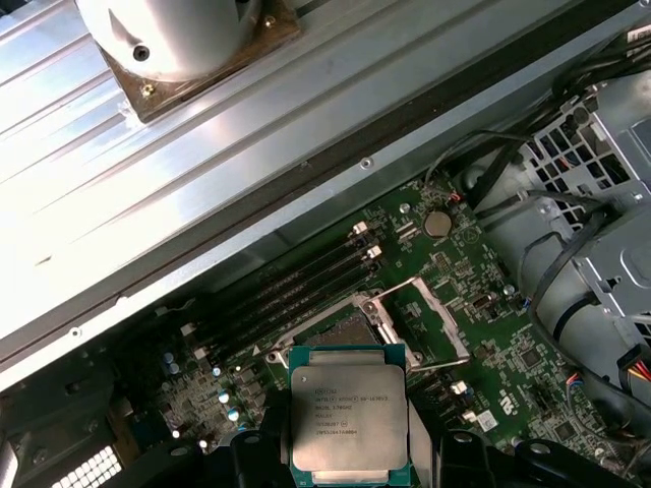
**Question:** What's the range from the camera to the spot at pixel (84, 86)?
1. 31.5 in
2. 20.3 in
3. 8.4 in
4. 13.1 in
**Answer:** 4.

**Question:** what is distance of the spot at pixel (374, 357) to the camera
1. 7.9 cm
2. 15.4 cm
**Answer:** 2.

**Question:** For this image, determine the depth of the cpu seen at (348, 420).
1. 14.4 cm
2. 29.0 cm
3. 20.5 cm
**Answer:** 1.

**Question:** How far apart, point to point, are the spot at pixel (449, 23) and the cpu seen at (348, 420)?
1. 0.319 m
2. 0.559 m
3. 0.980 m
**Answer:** 1.

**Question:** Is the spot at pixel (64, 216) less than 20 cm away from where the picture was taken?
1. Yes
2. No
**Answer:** 2.

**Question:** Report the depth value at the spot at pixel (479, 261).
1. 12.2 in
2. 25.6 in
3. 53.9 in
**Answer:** 1.

